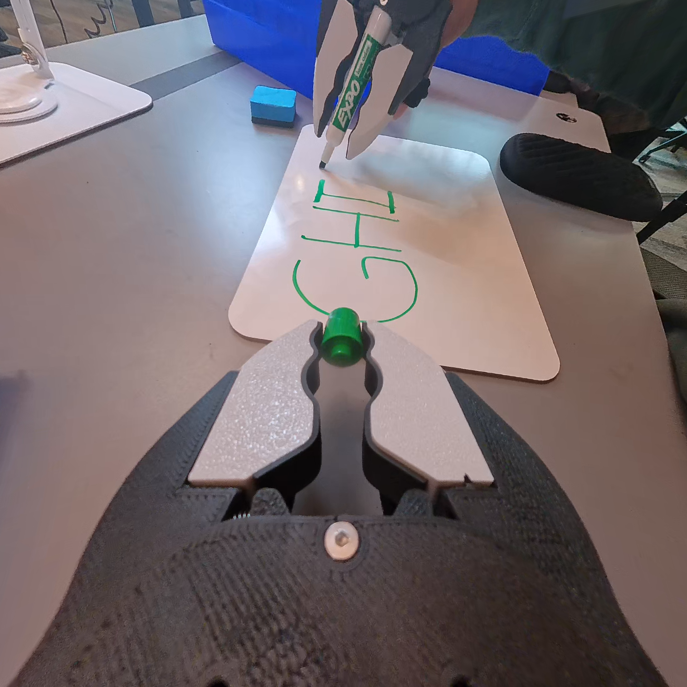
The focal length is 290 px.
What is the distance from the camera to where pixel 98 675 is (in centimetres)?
3.7

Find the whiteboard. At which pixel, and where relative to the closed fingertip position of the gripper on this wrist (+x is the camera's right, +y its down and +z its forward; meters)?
[464,297], offset (0.096, -0.027, 0.082)

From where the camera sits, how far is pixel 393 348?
4.20 inches

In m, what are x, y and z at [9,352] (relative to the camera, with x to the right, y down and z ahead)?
(-0.185, 0.005, 0.159)

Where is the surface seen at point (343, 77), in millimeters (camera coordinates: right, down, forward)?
(0, -240, 260)

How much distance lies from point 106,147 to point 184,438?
1.142 ft

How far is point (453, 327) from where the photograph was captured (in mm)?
208

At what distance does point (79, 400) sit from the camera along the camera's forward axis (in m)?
0.15

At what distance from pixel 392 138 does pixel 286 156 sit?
145 mm

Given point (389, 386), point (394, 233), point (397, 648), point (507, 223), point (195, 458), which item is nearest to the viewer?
point (397, 648)

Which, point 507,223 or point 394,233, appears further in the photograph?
point 507,223

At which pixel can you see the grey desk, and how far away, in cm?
(130,241), 21.5 cm

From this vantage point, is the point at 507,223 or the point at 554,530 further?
the point at 507,223

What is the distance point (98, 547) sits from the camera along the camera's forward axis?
52mm

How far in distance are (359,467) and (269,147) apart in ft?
1.10

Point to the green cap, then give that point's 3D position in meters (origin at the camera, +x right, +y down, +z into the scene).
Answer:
(341,336), at (-0.001, -0.003, 0.115)

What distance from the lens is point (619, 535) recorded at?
0.486ft

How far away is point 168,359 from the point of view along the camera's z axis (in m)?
0.17

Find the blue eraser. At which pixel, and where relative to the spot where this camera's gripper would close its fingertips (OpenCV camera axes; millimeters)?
(273, 104), offset (-79, -262, 182)

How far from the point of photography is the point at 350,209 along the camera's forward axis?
271 millimetres

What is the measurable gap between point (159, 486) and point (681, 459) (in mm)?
274
